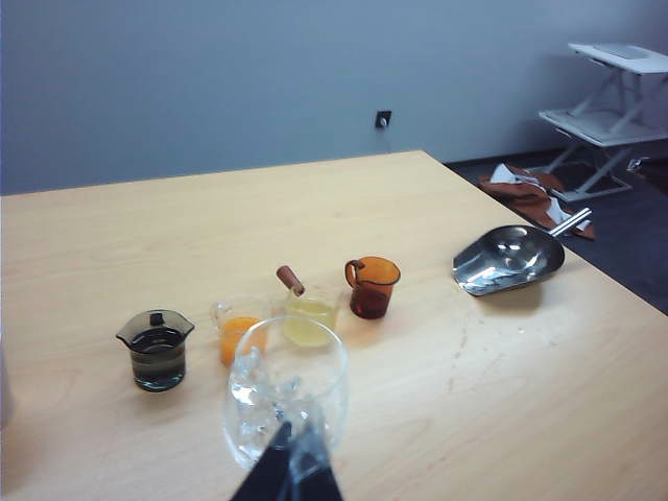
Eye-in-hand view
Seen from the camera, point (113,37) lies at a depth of 59.3 in.
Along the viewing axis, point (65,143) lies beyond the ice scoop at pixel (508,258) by 35.5 in.
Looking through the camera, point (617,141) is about 104.9 in away.
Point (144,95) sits 65.4 in from the camera.
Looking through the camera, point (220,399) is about 18.8 in away.
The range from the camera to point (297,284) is 22.5 in.
